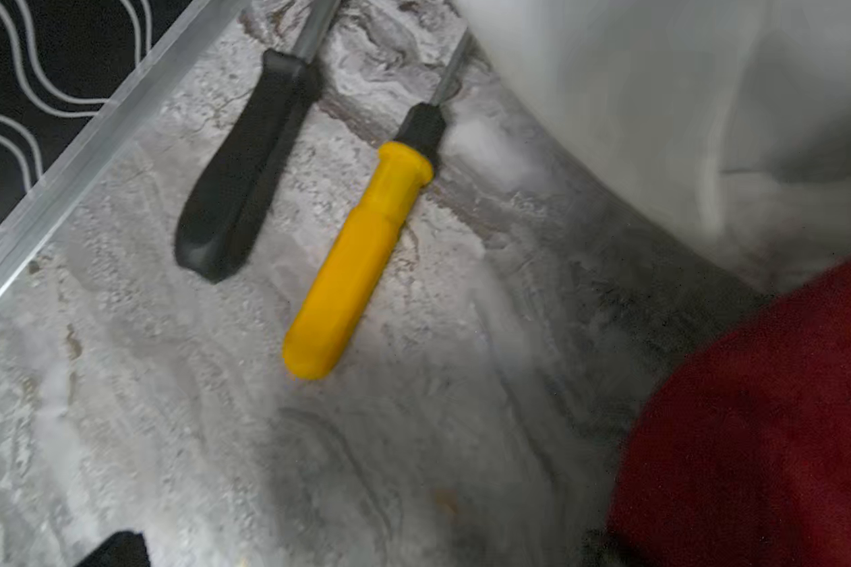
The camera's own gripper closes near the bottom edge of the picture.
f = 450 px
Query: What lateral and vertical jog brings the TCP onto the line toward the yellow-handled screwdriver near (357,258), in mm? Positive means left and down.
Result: (+1, -37)
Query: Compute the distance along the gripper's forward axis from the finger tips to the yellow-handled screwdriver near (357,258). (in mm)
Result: 68
